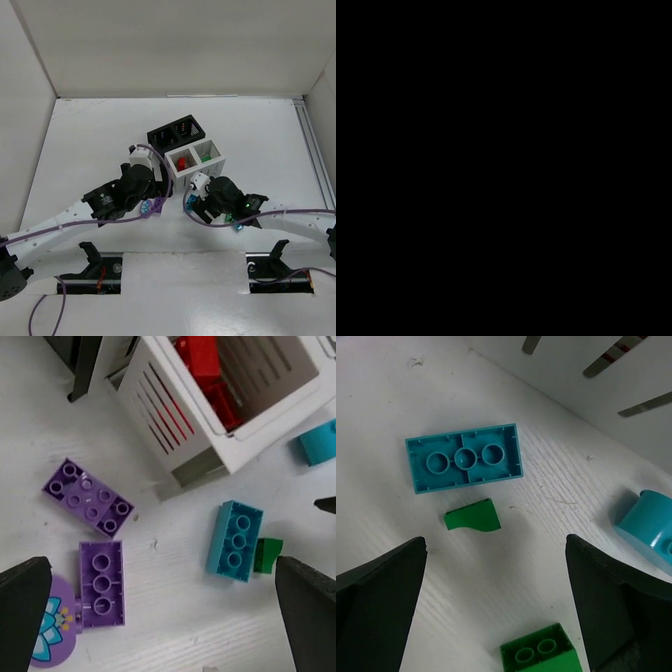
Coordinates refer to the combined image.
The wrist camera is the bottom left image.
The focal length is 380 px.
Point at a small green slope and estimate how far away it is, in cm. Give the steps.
Pixel: (269, 555)
Opposite edges: (265, 573), (271, 538)
Span in the image = √((271 - 265)² + (573 - 538)²) = 36 px
Actual span ≈ 3.1 cm
Depth = focal length · actual span / span in the image = 380 · 3.1 / 36 = 32.7 cm
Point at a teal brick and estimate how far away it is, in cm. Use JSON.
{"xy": [234, 539], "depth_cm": 32.8}
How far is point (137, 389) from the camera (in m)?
0.26
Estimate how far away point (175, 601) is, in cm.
31.9
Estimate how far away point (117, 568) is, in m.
0.29
